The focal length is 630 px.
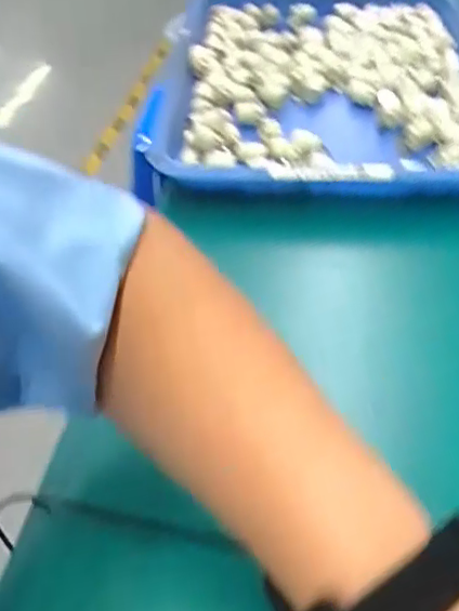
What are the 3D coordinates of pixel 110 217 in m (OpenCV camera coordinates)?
(-0.052, -0.039, 0.278)

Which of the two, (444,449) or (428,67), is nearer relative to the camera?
(444,449)

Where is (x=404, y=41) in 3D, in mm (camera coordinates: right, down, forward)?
(202, -306, 705)

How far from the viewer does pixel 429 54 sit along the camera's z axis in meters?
0.663

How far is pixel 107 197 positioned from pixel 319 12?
60.8 cm

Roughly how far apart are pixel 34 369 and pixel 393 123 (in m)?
0.447

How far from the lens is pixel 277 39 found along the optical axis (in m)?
0.701

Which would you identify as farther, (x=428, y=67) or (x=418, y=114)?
(x=428, y=67)

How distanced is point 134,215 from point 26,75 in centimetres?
254.9

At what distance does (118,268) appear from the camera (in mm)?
270

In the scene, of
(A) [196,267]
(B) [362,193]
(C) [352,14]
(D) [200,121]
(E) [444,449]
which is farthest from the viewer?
(C) [352,14]

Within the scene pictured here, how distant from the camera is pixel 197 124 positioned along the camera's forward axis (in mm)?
586

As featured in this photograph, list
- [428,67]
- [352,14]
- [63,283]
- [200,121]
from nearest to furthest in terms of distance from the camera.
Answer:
[63,283] → [200,121] → [428,67] → [352,14]

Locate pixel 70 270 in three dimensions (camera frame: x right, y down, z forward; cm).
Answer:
(-6.1, -1.4, 24.7)

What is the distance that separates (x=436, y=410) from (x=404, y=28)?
491 mm

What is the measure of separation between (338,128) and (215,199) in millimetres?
193

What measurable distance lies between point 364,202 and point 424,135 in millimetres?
122

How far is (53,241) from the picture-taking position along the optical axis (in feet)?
0.823

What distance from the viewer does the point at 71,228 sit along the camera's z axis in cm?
26.2

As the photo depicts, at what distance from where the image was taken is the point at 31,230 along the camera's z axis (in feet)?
0.816

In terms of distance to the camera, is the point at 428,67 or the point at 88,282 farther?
the point at 428,67

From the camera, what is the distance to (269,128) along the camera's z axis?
58.3cm

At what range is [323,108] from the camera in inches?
25.66
